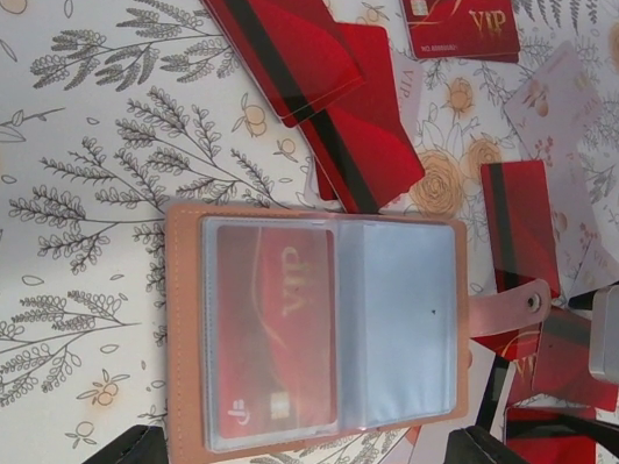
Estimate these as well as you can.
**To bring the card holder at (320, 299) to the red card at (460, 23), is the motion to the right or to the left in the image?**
Right

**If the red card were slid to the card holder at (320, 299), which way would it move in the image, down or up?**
Down

